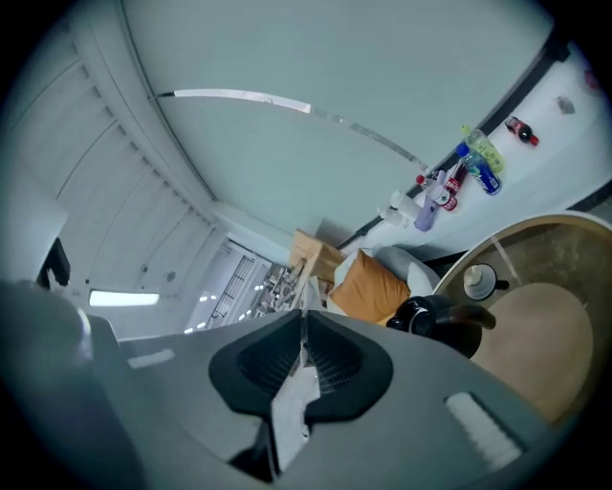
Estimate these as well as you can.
the point at (284,196) camera range	1.32 metres
camera-nearest of the point at (205,279) and the point at (339,277)	The point at (339,277)
depth of the point at (326,264)	1.32 metres
camera depth of the point at (274,132)	0.71 metres
the point at (309,144) z distance from camera	0.72 metres
real distance the point at (339,277) to the point at (309,144)	0.94 metres
true distance the point at (274,132) to the point at (326,264)	1.11 metres
the point at (205,279) distance from the point at (284,196)	5.44 metres
